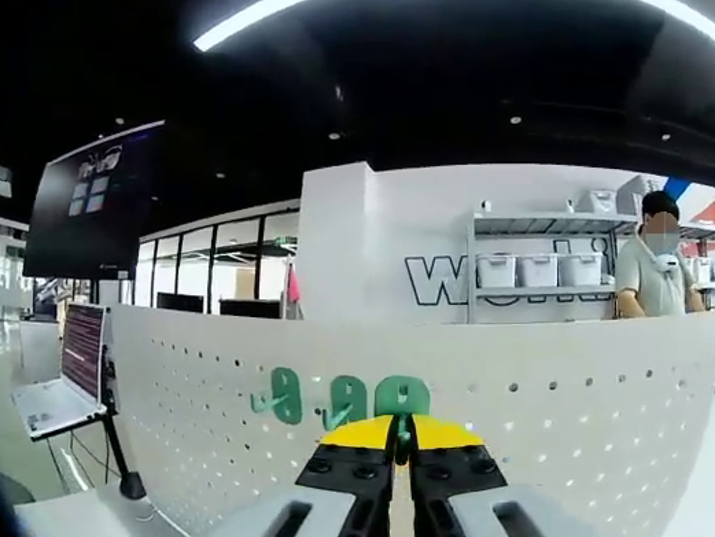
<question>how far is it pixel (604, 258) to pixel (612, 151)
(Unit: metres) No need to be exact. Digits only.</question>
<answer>1.2</answer>
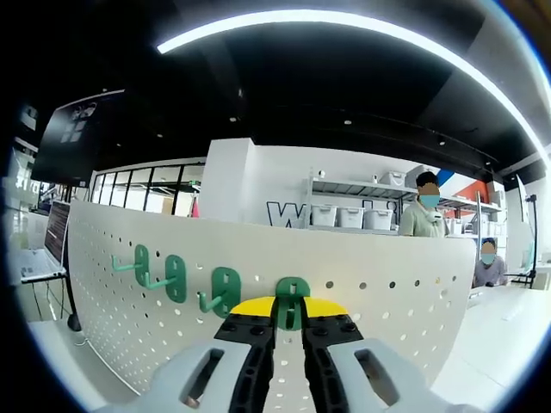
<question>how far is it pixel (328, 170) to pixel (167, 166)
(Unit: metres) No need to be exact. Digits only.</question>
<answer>3.6</answer>
